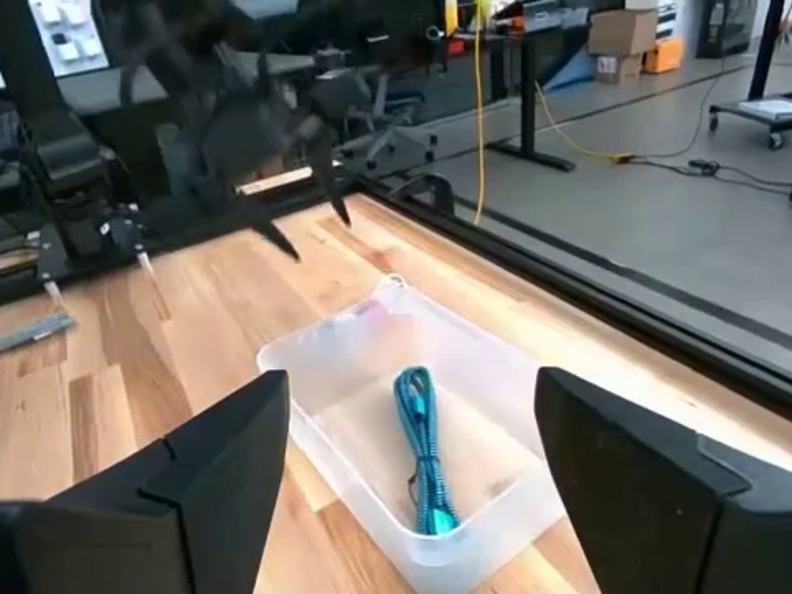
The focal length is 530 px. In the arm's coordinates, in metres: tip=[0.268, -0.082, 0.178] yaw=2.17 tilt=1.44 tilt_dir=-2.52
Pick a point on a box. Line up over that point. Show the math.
Box: pixel (345, 355)
Going straight down, the gripper lands: below the picture
Error right in the picture ≈ -0.048 m
Error up in the picture ≈ 0.238 m
Picture right, in the arm's axes = (cos(yaw), sin(yaw)) = (cos(2.17), sin(2.17)) = (-0.564, 0.826)
Picture up, in the arm's axes = (-sin(yaw), cos(yaw)) = (-0.826, -0.564)
Move = error right · picture right + error up · picture up = -0.048 · (-0.564, 0.826) + 0.238 · (-0.826, -0.564) = (-0.170, -0.174) m
New position = tip + move = (0.268, -0.082) + (-0.170, -0.174) = (0.098, -0.256) m
Distance to move = √((-0.170)² + (-0.174)²) = 0.243 m
Already lined up (within 0.02 m)? 0.243 ≥ 0.02, so no
